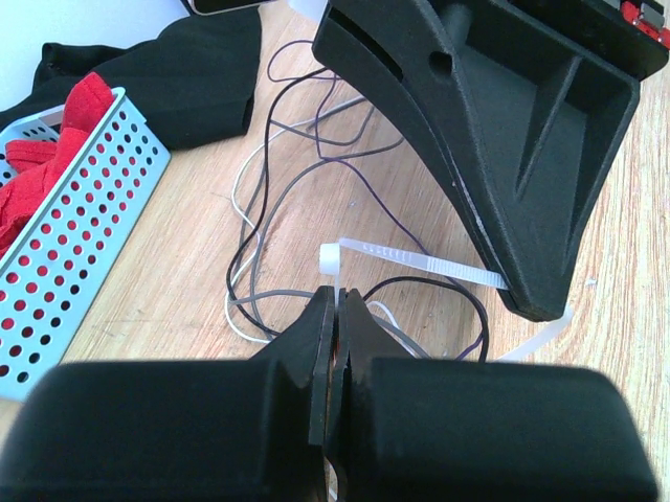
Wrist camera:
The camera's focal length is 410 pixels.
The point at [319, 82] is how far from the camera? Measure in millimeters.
416 millimeters.
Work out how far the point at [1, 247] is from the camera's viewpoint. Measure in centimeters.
32.8 centimeters.
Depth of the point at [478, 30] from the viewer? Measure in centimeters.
12.3 centimeters.
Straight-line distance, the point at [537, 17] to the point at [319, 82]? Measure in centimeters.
32.4 centimeters.
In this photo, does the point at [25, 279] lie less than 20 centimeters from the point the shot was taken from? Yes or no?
No.
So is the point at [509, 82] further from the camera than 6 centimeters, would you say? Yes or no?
Yes.
